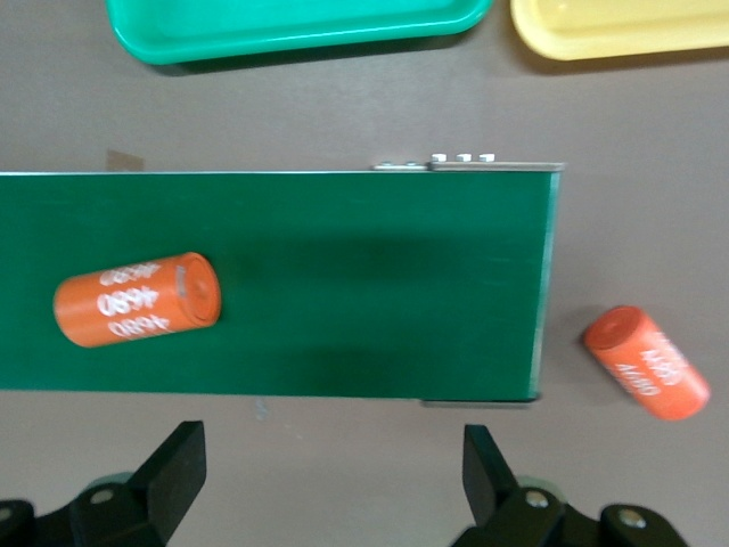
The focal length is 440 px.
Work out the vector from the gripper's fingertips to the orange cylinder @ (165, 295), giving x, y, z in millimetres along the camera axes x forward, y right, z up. (86, -104, 48)
